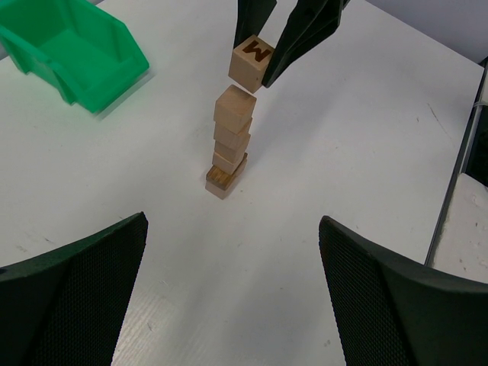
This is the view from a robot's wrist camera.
Is the block at pixel [252, 56] or is the green bin the farther one from the camera? Reply in plain English. Answer: The green bin is the more distant one.
Is the block at pixel [252, 56] small enough across to fit a 17 millimetres opening? Reply YES or NO. Answer: NO
how far is it the green bin at pixel [66, 41] to the block at pixel [252, 56]
A rough figure will do. Reply in plain English. Answer: Close to 401 millimetres.
